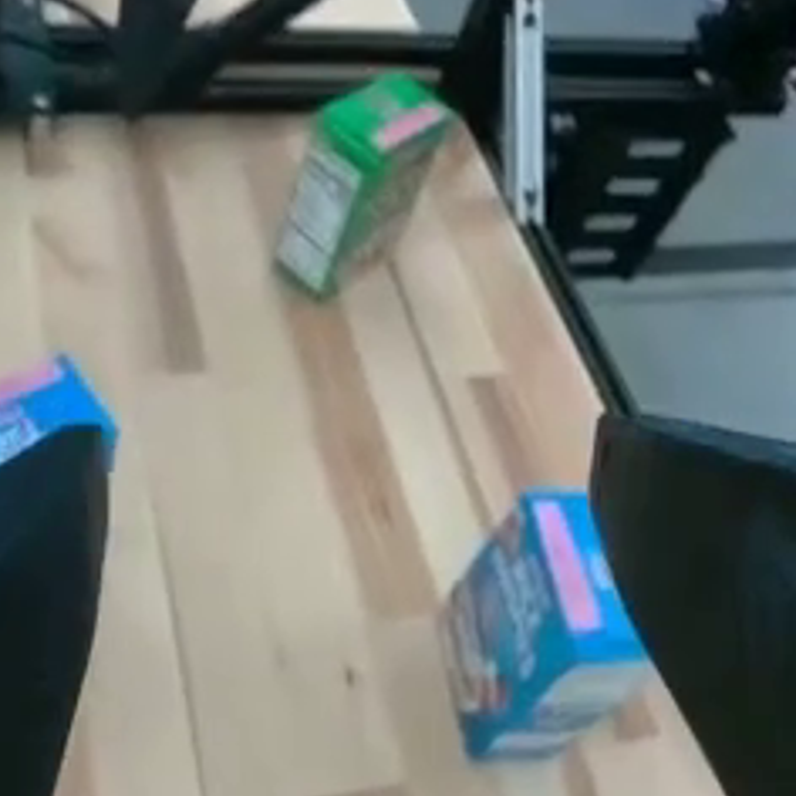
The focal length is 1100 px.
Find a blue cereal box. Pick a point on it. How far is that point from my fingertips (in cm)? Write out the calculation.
Where the fingertips would meet: at (348, 472), depth ~ 11.0 cm
Blue cereal box: at (548, 659), depth ~ 43.0 cm
Forward = object depth - fingertip depth = 43.0 - 11.0 = 32.0 cm
Right of the fingertips ~ 10.9 cm
Down from the fingertips ~ 13.0 cm
Distance = sqrt(forward**2 + right**2 + down**2) = sqrt(32.0**2 + 10.9**2 + 13.0**2) = 36.2 cm
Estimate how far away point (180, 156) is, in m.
0.73
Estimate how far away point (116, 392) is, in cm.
59.3
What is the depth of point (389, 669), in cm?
51.8
